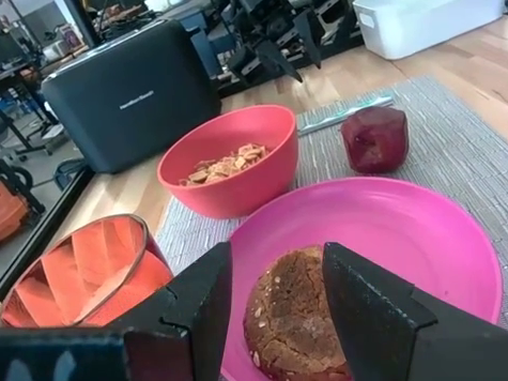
fingertips → the red bowl at pixel column 261, row 124 - 12 in
